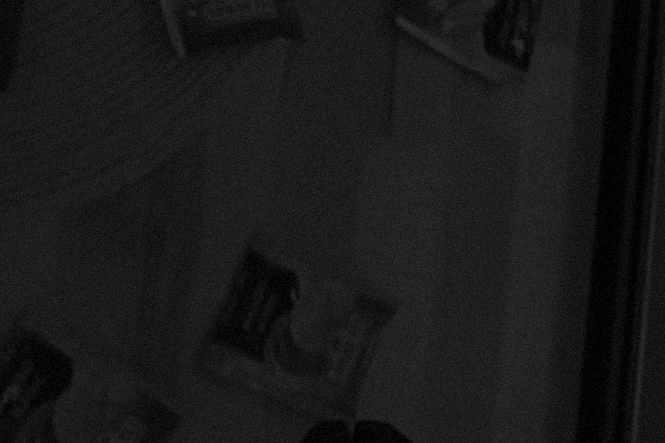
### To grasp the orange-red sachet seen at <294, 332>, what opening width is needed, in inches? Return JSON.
{"result_in": 2.9}

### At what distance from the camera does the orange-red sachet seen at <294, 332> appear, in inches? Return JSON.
{"result_in": 14.5}

